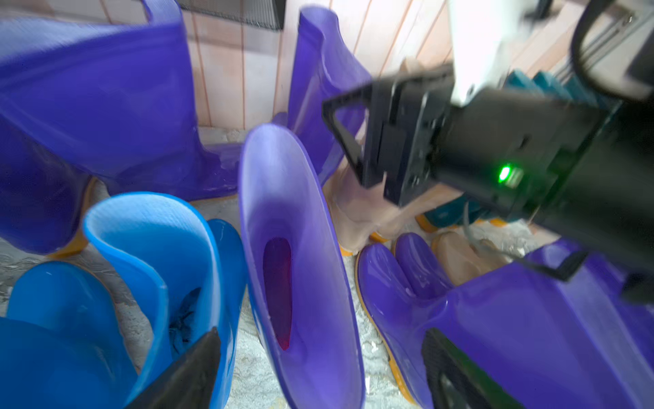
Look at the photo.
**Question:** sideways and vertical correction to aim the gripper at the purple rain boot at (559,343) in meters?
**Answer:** 0.174 right; 0.068 down

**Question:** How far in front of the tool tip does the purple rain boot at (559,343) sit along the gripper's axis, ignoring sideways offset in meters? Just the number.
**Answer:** 0.045

